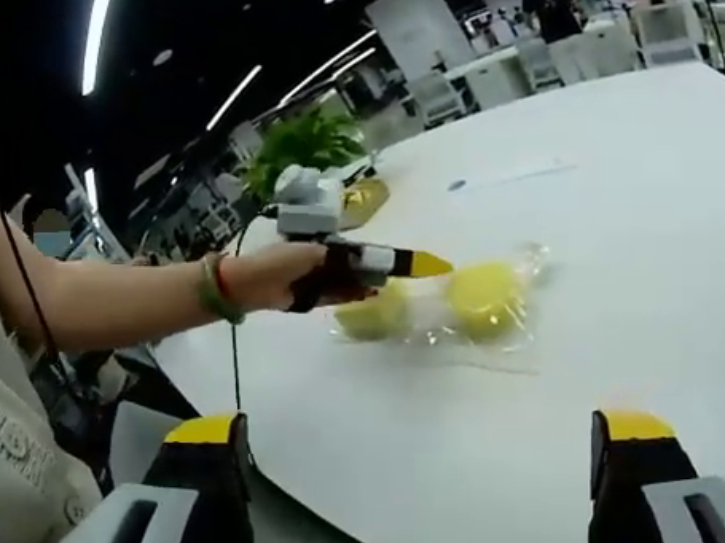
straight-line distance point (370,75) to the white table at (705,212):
5.67m.
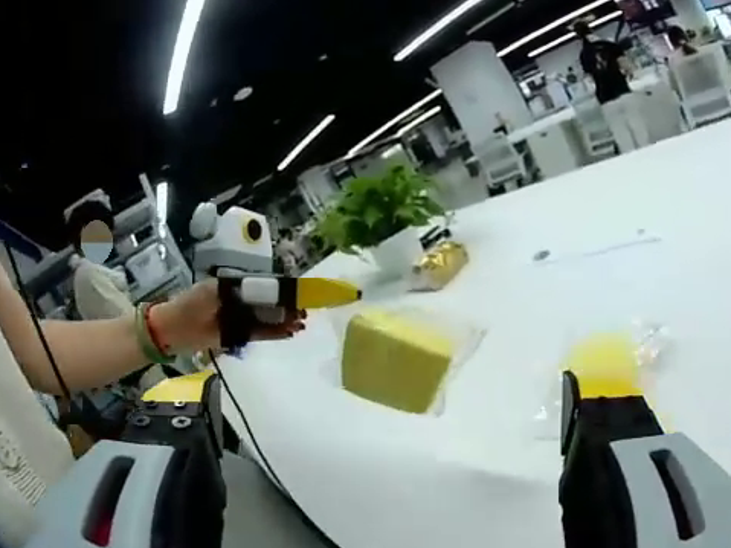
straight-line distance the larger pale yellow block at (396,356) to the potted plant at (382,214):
0.68m.
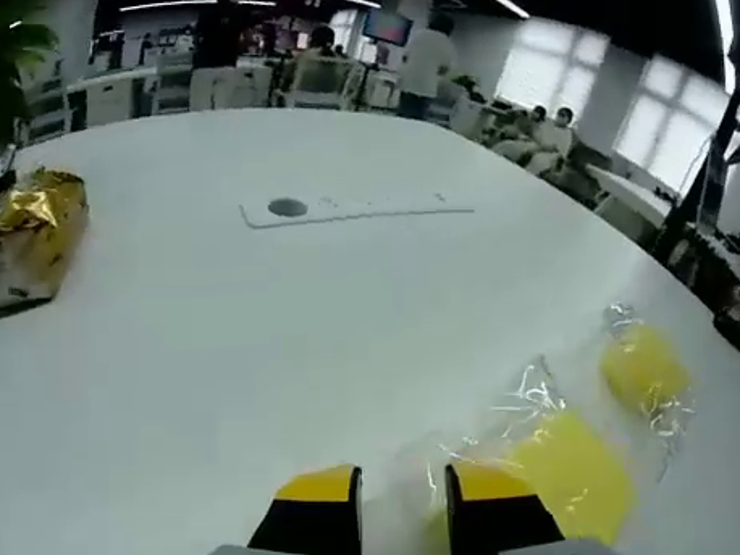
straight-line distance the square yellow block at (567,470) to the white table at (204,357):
0.20m.
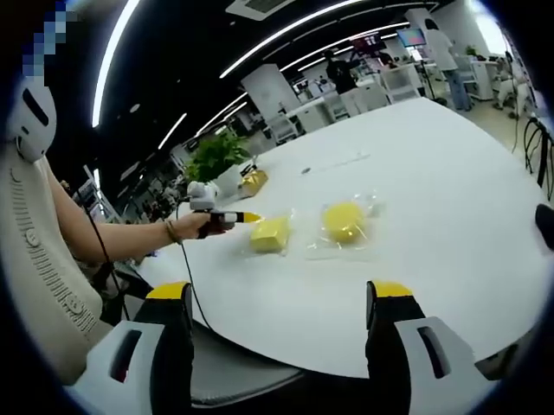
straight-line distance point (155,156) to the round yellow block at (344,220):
5.76m.
